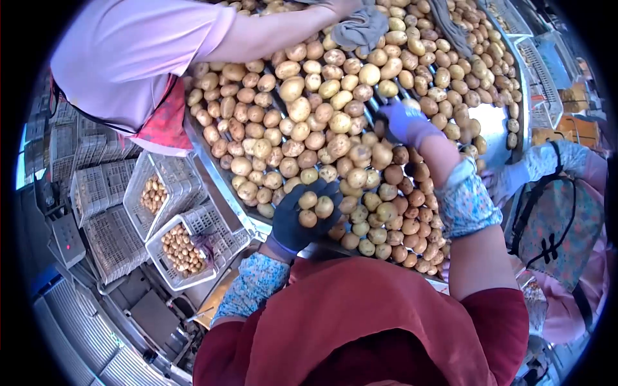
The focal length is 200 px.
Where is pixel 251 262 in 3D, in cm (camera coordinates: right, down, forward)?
(-11.8, 10.8, 32.3)

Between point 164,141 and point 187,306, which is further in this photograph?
point 187,306

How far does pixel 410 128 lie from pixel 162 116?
0.506 meters

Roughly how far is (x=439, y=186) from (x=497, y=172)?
0.314 metres

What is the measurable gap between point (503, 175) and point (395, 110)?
14.27 inches

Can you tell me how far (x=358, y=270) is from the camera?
0.884 ft

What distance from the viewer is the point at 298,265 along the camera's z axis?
18.68 inches

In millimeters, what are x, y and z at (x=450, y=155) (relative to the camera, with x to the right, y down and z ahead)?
(194, -68, 239)

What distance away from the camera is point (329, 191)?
0.338m

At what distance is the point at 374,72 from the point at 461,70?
0.237 metres

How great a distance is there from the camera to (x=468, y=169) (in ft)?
0.734

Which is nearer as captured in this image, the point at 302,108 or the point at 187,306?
the point at 302,108

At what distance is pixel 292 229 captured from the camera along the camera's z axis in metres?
0.342

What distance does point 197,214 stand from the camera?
33.93 inches

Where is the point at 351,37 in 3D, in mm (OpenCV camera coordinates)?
(66, -336, 295)

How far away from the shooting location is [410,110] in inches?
12.17

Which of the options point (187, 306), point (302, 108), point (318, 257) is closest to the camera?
point (302, 108)

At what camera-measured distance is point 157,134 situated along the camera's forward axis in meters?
0.334

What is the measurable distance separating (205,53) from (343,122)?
270mm

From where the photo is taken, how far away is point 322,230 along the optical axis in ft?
1.182

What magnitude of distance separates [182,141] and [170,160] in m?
0.580

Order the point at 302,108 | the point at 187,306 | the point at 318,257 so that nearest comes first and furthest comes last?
the point at 302,108
the point at 318,257
the point at 187,306
